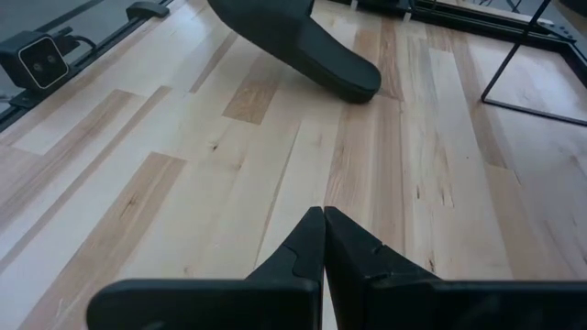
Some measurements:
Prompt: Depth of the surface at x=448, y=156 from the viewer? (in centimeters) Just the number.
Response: 35.1

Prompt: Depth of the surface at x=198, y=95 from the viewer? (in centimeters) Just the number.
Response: 36.2

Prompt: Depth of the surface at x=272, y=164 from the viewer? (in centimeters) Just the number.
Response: 30.8

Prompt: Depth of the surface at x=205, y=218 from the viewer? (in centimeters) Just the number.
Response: 25.8

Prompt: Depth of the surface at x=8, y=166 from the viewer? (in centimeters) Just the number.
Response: 26.6

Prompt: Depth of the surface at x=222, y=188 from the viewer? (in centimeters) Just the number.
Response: 28.1

